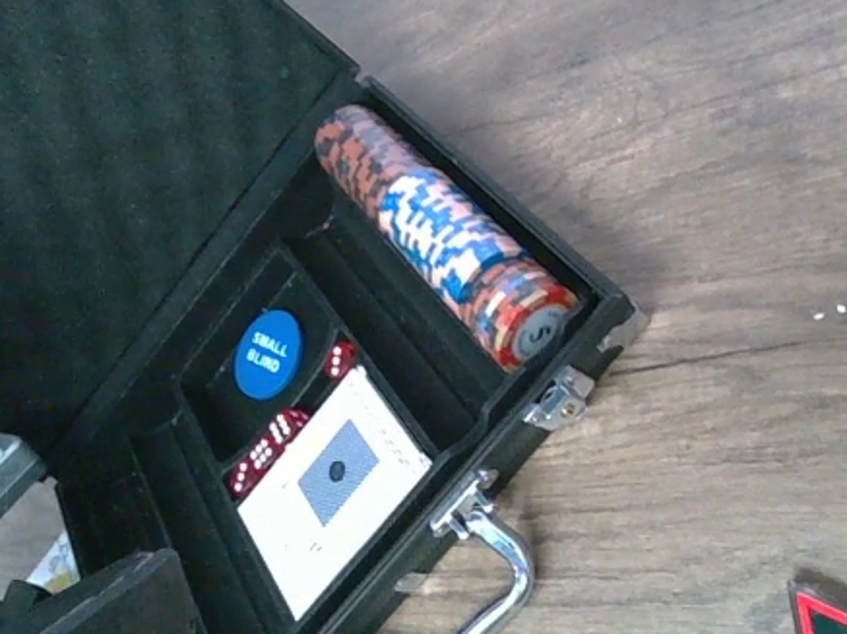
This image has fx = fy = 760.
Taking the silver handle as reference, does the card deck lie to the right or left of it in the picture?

left

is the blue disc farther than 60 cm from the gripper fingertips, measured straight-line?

nope

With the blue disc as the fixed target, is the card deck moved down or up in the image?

up

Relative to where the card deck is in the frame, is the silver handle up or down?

down

